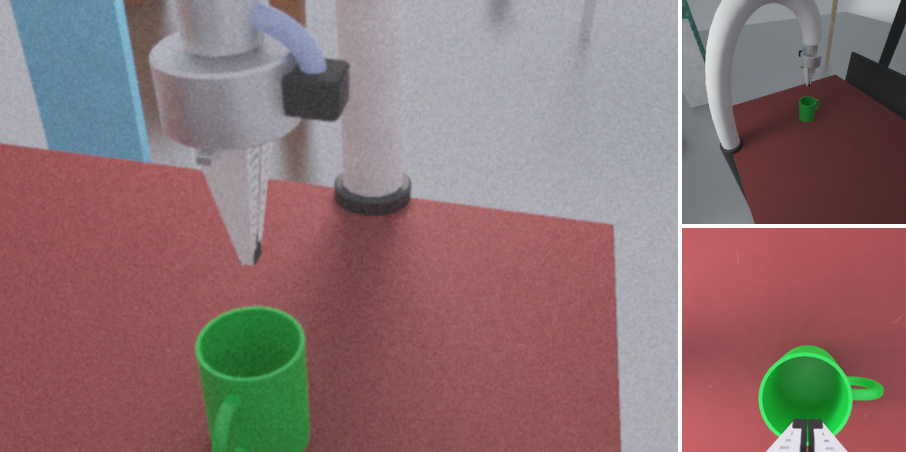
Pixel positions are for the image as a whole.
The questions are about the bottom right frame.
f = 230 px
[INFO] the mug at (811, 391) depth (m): 0.280
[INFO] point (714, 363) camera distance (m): 0.293
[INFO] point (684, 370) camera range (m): 0.297
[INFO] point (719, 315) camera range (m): 0.290
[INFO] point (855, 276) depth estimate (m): 0.275
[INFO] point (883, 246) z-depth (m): 0.271
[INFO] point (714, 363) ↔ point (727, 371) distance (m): 0.020
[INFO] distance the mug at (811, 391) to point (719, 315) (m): 0.148
